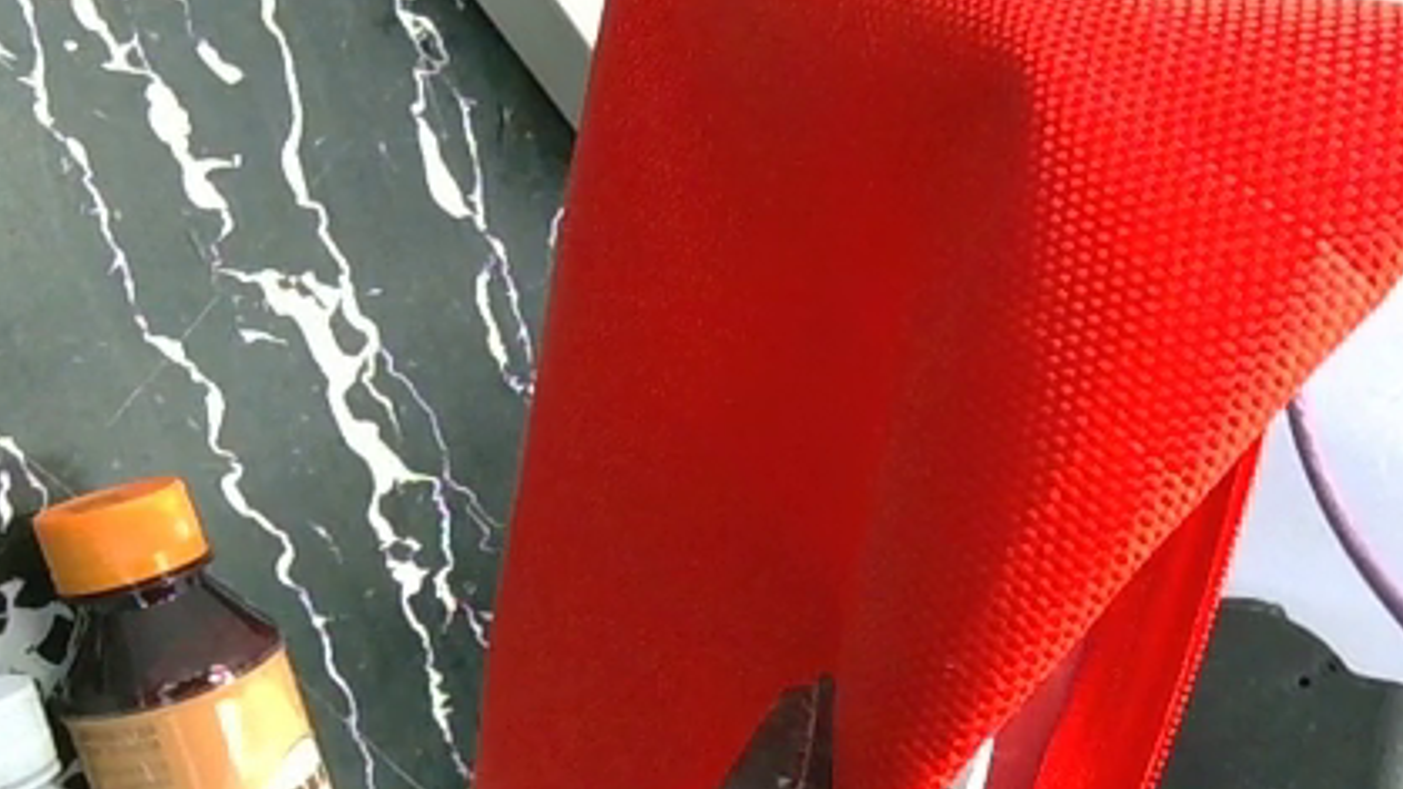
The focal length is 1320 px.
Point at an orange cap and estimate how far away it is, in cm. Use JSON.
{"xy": [122, 535], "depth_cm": 25.6}
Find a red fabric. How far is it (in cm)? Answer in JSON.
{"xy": [978, 216], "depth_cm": 9.9}
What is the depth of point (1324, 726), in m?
0.262
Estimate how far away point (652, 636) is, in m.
0.150
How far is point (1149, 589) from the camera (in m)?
0.166
